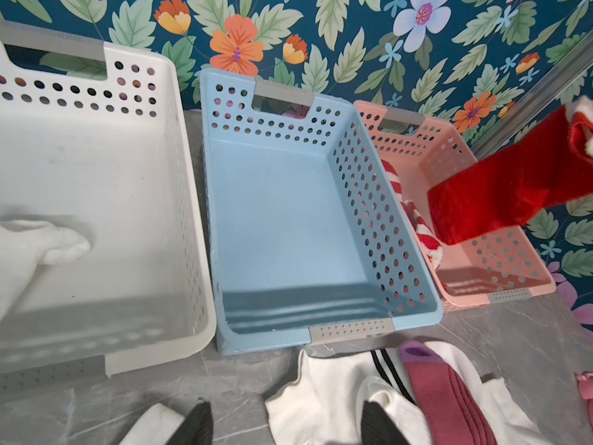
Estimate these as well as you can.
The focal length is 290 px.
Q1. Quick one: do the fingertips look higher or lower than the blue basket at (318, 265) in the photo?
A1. lower

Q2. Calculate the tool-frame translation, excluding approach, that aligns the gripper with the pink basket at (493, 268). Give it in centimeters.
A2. 30.2 cm to the right, then 12.1 cm down

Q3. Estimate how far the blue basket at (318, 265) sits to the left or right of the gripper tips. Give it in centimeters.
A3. 3.2 cm to the right

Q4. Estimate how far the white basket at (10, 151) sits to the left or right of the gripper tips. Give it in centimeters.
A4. 27.4 cm to the left

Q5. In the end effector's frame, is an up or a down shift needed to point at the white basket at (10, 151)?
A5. up

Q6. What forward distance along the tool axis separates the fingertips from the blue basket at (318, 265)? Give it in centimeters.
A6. 24.3 cm

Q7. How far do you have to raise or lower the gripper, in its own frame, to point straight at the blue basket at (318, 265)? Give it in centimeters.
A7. 8.0 cm down

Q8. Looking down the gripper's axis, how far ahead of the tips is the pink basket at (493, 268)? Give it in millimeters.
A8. 308 mm

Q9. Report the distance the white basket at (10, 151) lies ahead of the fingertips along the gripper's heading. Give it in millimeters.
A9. 227 mm

